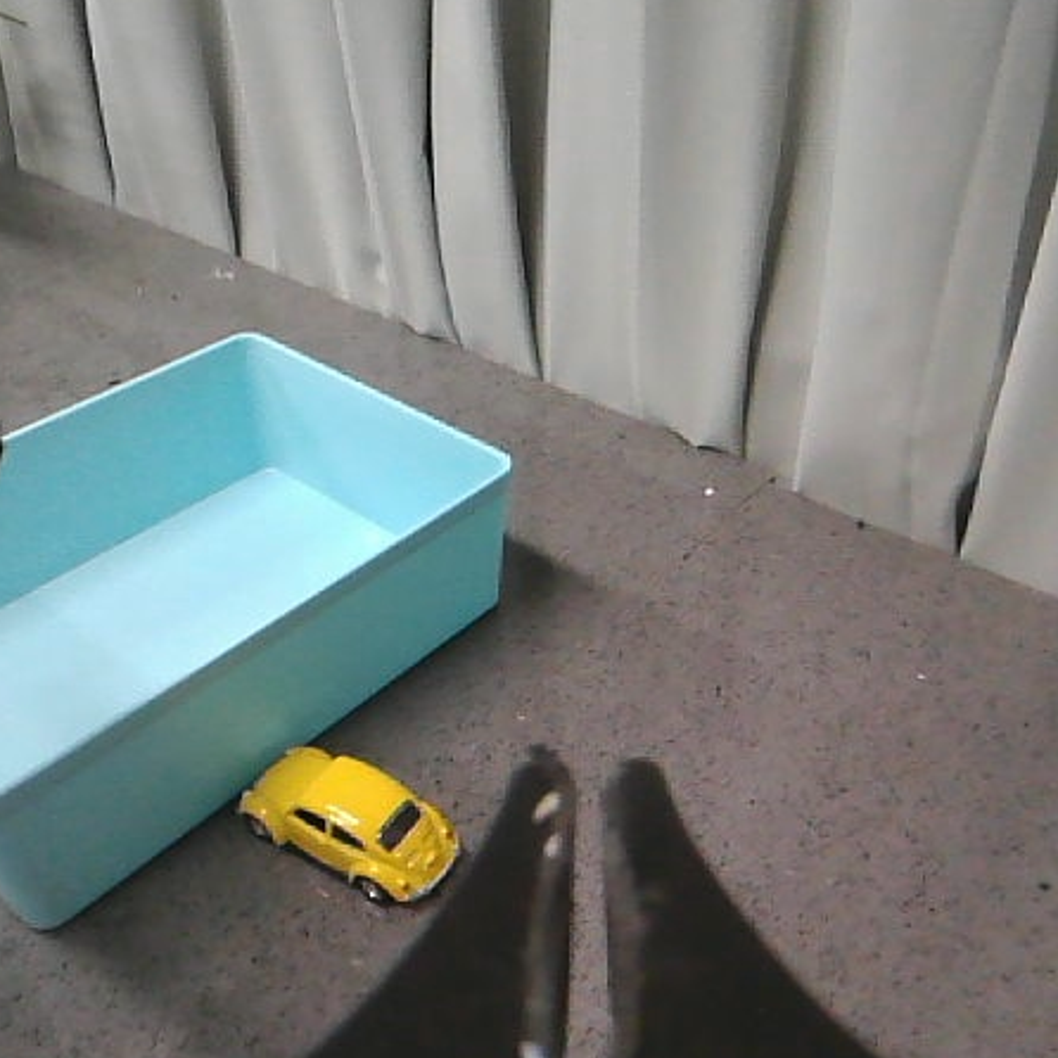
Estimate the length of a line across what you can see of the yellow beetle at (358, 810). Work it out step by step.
Physical size ≈ 4.7 cm
Opposite edges: (328, 864), (381, 771)
Size in the image = √((381 − 328)² + (864 − 771)²) = 107 px
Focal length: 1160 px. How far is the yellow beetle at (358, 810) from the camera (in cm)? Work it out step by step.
Distance from the camera = focal length × physical size ÷ size in the image = 1160 × 4.7 ÷ 107 = 51.0 cm
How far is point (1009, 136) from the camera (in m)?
0.57
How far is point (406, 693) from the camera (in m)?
0.64
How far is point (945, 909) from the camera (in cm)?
53.3
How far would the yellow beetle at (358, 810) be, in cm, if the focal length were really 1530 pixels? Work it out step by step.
Distance from the camera = focal length × physical size ÷ size in the image = 1530 × 4.7 ÷ 107 = 67.2 cm
